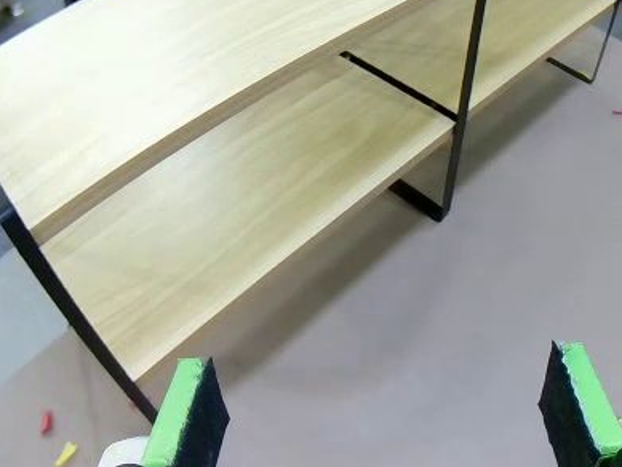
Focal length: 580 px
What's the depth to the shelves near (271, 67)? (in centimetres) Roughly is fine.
35
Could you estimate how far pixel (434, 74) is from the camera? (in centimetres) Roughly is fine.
62
